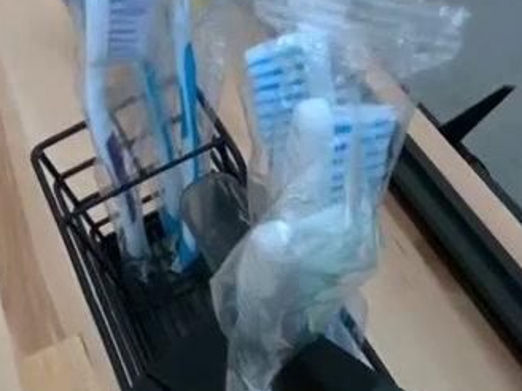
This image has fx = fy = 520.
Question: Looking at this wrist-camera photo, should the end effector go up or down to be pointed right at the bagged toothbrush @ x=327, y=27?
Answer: Up

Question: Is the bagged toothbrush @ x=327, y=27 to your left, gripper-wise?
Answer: No

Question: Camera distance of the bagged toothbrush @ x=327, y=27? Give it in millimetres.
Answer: 90 mm

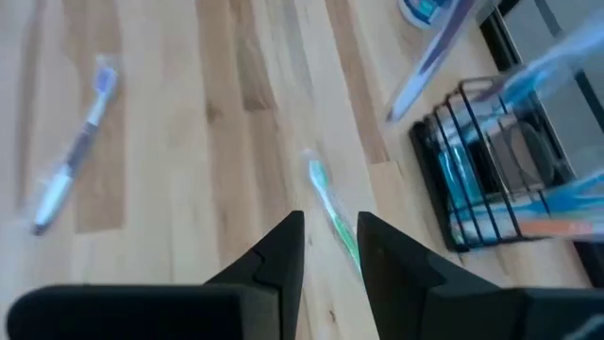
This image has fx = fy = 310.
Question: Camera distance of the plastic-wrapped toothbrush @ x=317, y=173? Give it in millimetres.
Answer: 346 mm

